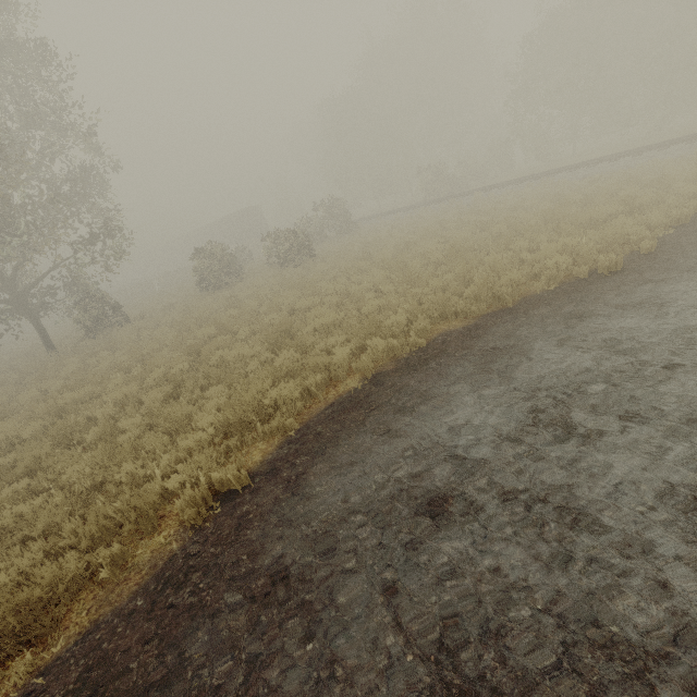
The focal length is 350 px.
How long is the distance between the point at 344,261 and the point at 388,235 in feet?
14.0

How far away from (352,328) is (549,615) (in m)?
6.26

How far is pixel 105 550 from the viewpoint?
4.24m

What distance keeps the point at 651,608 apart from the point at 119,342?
17.9m

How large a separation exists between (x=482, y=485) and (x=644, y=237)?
878cm

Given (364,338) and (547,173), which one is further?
(547,173)

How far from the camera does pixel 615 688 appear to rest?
2289 millimetres

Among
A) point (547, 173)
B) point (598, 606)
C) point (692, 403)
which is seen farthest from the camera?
point (547, 173)

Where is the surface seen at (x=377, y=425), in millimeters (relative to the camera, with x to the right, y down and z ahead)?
(453, 1206, 5473)

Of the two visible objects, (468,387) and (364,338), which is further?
(364,338)

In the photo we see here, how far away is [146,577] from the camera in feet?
13.5

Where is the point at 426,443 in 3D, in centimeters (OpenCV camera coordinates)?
(108, 132, 481)

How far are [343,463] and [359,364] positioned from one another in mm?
2239

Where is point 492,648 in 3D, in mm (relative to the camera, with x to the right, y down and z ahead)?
(1097, 2280, 2648)

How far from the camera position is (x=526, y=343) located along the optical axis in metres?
6.34

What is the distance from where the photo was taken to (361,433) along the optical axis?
213 inches

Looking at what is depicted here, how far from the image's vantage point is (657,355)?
199 inches

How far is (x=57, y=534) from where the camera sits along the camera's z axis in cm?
501

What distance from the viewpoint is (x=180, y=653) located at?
10.7 ft

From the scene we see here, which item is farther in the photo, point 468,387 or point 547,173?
point 547,173

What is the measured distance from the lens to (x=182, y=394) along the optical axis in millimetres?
7996

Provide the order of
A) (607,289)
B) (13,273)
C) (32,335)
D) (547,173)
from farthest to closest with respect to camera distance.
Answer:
(32,335), (547,173), (13,273), (607,289)
